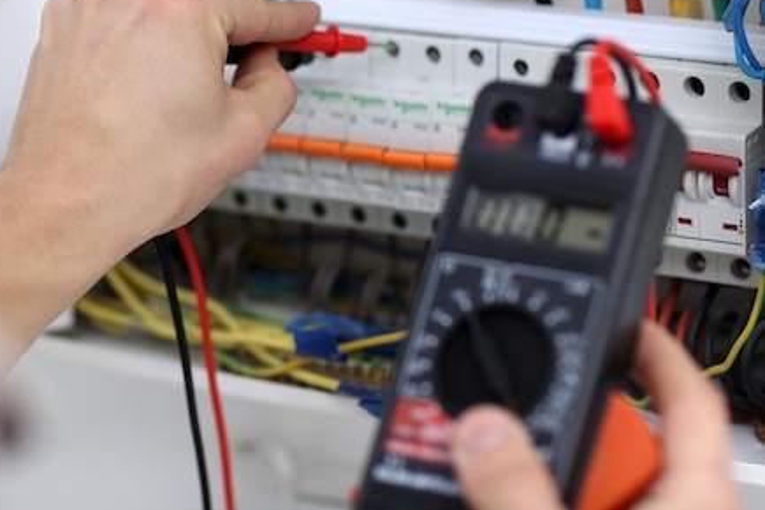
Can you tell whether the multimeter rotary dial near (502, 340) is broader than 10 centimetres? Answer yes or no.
no

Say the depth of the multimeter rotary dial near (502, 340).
around 79.0 centimetres

